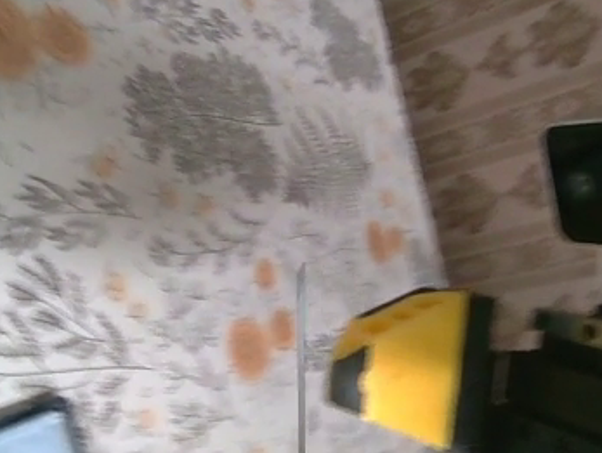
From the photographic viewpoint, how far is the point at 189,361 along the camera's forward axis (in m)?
0.366

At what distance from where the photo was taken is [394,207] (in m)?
0.646

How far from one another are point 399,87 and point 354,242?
29.4 centimetres

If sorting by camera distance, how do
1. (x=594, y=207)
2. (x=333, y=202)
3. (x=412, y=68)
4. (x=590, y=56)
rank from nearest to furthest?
(x=594, y=207), (x=333, y=202), (x=590, y=56), (x=412, y=68)

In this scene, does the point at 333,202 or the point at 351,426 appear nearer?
the point at 351,426

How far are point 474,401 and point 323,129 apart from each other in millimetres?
352

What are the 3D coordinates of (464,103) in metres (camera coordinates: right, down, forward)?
(0.179, -0.134, 0.756)

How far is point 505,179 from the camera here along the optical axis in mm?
733

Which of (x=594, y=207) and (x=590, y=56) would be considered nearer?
(x=594, y=207)

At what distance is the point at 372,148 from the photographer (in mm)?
634

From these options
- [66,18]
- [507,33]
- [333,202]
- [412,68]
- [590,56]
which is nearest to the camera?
[66,18]

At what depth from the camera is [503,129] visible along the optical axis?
0.733 metres

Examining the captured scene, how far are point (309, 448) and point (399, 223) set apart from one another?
0.269 metres

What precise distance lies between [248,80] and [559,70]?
373 mm

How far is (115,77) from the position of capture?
370mm

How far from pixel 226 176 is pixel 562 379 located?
0.262 metres

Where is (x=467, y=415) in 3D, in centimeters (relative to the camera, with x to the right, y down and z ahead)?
(6.0, 6.9, 24.2)

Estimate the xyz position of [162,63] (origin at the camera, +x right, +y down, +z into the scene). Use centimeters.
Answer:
(-8.3, -9.6, 40.8)

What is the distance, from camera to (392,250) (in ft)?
2.033

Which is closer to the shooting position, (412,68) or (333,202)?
(333,202)

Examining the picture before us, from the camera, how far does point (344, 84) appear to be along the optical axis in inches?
24.18

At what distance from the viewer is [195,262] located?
388mm

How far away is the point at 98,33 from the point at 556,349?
28.0 centimetres
